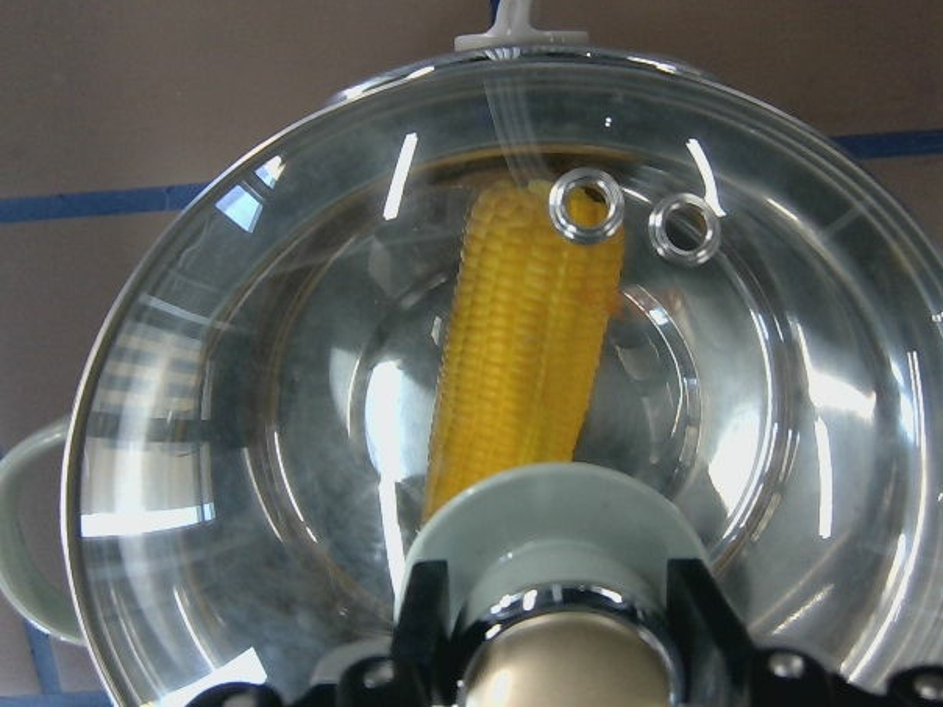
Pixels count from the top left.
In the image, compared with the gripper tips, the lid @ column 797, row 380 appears higher.
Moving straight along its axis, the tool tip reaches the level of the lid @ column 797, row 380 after 3.4 inches.
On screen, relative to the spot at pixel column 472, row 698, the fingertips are higher.
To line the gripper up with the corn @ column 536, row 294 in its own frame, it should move 0.1 inches left and 2.6 inches up.
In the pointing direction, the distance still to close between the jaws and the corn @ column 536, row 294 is 2.3 inches.
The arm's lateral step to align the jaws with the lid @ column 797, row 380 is 3.4 inches right.
